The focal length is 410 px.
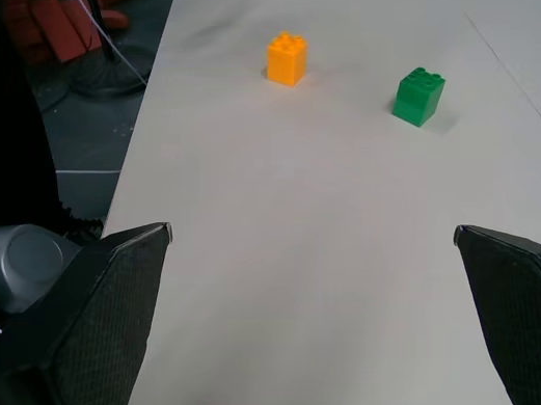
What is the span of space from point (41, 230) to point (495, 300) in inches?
18.15

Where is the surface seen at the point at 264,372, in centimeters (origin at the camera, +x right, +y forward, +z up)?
(-0.3, 22.4, -9.4)

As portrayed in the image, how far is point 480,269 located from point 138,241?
0.073 metres

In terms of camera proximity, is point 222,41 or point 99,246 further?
point 222,41

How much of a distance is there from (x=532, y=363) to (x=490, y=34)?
54.1 cm

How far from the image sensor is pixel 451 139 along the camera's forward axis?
0.362 m

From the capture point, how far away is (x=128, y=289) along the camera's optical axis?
3.01 inches

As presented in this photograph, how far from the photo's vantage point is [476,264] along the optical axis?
9.0cm

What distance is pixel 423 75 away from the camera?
0.367m

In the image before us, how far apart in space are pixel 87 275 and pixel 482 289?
0.258ft

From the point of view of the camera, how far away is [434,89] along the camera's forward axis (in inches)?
14.08

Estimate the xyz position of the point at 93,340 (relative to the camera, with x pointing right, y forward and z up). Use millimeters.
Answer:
(-27, 63, -21)

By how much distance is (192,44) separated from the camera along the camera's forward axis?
480mm

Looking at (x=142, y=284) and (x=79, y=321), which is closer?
(x=79, y=321)

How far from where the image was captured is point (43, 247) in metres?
0.430

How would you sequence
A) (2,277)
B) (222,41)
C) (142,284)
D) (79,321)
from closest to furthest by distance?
(79,321), (142,284), (2,277), (222,41)

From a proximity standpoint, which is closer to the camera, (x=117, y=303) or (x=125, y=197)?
(x=117, y=303)

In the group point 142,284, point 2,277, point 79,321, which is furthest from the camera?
point 2,277

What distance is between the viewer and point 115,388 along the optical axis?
2.75 inches

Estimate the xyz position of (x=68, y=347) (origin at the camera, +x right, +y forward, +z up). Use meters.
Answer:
(-0.028, 0.057, -0.020)

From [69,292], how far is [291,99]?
360 millimetres

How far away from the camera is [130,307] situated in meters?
0.077

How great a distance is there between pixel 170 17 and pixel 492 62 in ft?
1.297
